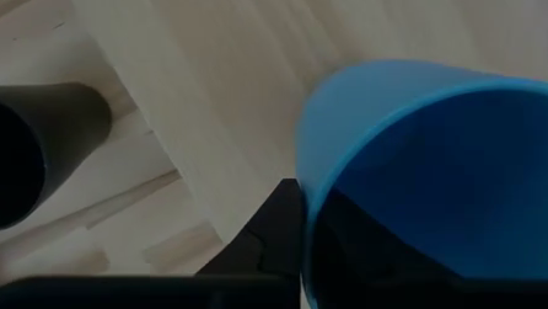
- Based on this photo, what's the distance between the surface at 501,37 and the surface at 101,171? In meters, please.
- Roughly 0.307 meters in a straight line.
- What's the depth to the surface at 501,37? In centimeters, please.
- 18.2 centimeters or so.
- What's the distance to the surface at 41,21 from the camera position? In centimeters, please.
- Somewhere near 30.6 centimeters.
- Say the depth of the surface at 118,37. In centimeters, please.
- 17.5 centimeters.
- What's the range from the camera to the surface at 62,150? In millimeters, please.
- Roughly 225 millimeters.
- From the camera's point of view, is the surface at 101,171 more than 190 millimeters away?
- yes
